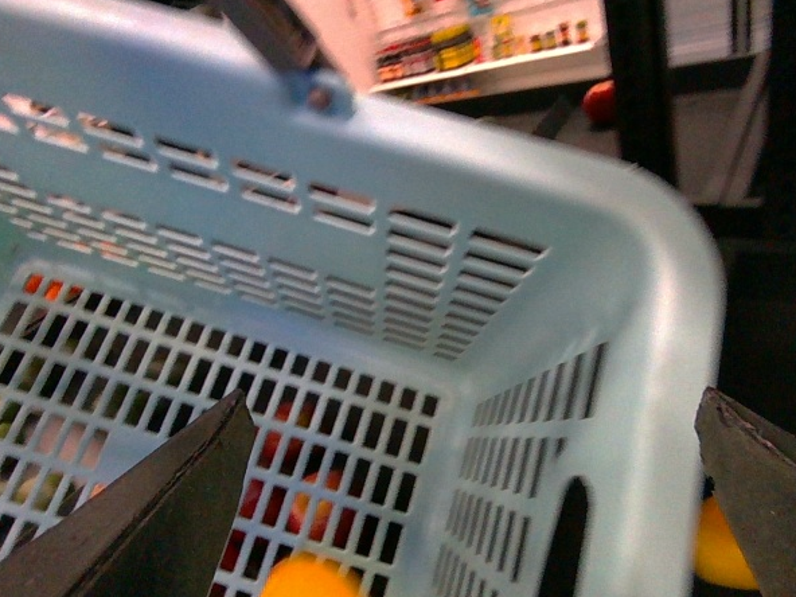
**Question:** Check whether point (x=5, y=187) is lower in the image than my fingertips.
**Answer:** no

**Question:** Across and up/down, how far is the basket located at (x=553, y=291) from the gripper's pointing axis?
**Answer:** right 1.6 in; down 1.3 in

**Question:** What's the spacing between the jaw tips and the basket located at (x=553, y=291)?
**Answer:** 4.2 in

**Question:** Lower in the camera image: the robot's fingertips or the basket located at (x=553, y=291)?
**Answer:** the robot's fingertips

